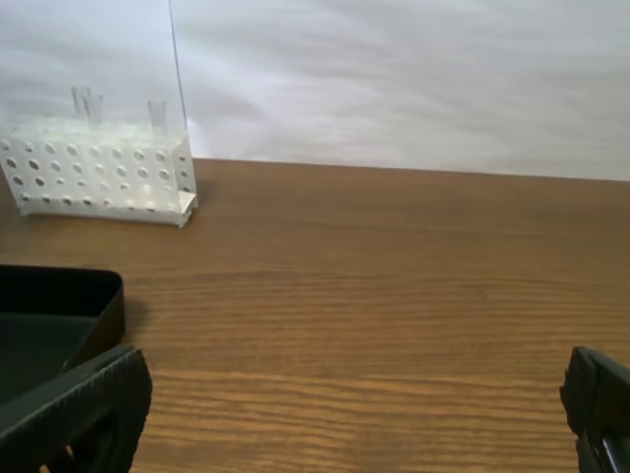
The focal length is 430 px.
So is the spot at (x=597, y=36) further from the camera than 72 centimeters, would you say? No
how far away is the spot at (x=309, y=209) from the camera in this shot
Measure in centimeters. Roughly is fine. 52
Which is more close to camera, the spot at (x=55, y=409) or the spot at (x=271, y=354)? spot at (x=55, y=409)
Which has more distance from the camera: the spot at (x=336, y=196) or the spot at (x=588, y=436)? spot at (x=336, y=196)
